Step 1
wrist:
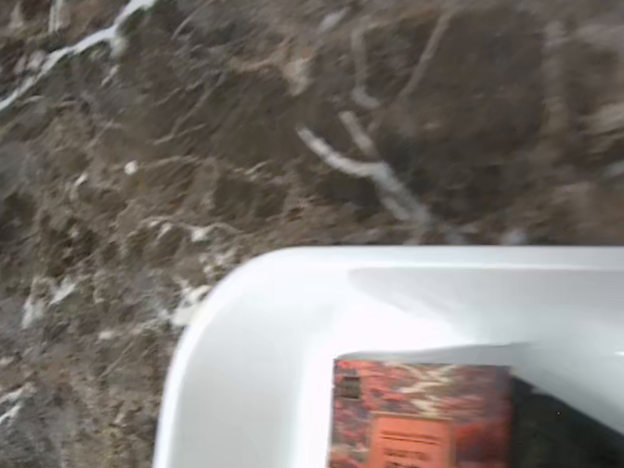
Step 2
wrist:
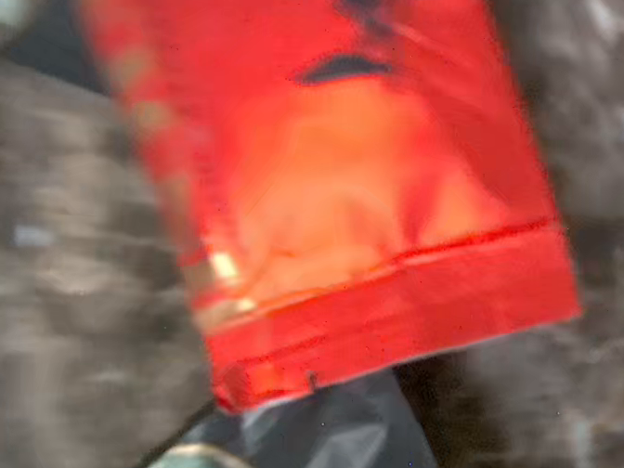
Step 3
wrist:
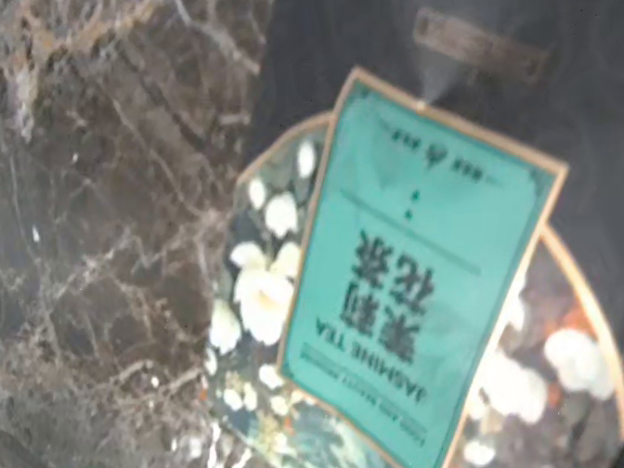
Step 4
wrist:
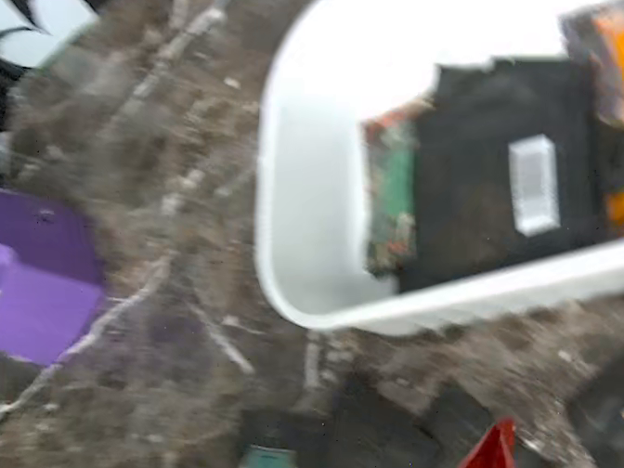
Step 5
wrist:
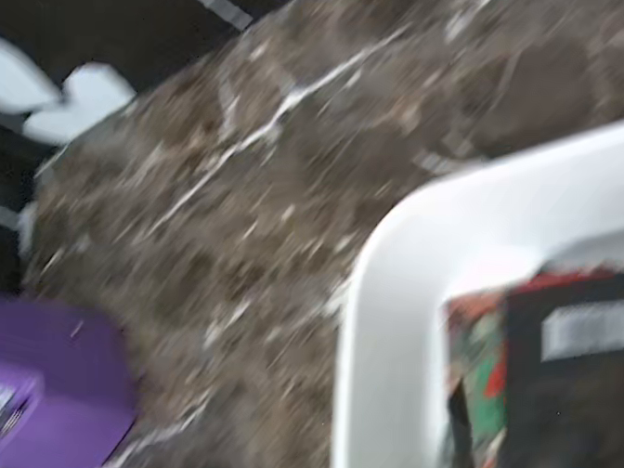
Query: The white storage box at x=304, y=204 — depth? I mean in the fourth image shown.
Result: 344 millimeters.
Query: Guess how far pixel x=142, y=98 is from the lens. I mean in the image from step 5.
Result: 641 millimeters.
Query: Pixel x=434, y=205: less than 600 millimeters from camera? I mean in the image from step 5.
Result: Yes.
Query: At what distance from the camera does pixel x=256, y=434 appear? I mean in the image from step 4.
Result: 383 millimeters.
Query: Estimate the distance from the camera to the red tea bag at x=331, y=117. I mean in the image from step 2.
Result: 83 millimeters.
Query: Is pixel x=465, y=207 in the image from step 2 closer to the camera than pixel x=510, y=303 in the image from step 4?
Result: Yes.
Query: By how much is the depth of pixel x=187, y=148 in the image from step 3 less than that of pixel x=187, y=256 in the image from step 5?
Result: 375 millimeters.
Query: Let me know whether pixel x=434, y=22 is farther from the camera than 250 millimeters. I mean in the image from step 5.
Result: Yes.
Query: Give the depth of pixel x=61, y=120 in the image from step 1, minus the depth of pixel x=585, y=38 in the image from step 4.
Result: 115 millimeters.
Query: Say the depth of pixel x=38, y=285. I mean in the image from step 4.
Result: 527 millimeters.
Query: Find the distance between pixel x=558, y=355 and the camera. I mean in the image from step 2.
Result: 84 millimeters.
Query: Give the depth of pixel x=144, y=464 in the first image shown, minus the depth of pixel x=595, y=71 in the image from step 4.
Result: 43 millimeters.
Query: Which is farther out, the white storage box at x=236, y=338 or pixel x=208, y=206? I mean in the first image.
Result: Pixel x=208, y=206.
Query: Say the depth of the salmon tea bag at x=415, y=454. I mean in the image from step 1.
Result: 213 millimeters.
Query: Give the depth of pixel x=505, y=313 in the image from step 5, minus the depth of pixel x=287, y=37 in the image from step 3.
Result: 132 millimeters.
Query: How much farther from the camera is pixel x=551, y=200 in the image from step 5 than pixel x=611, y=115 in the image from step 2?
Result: 186 millimeters.
